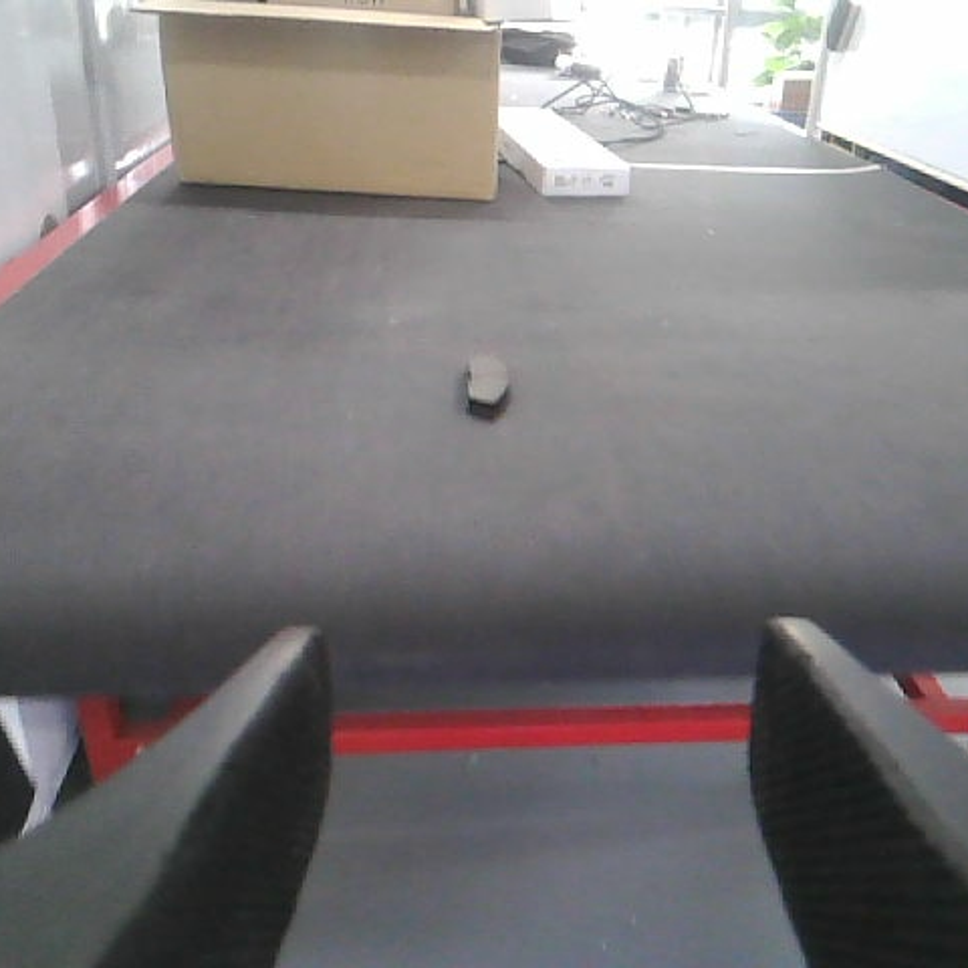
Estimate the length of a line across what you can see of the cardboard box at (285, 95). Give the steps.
True size ~ 45.0 cm
Edge pixels: (167, 88), (497, 109)
Size in the image = sqrt((497 - 167)**2 + (109 - 88)**2) = 331 px
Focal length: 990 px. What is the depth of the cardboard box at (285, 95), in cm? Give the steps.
Depth = focal length * true size / size in the image = 990 * 45.0 / 331 = 134.6 cm
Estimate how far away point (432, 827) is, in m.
1.422
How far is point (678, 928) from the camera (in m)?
1.150
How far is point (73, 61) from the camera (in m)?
1.360
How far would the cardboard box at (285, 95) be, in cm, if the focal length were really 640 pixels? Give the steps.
Depth = focal length * true size / size in the image = 640 * 45.0 / 331 = 87.0 cm
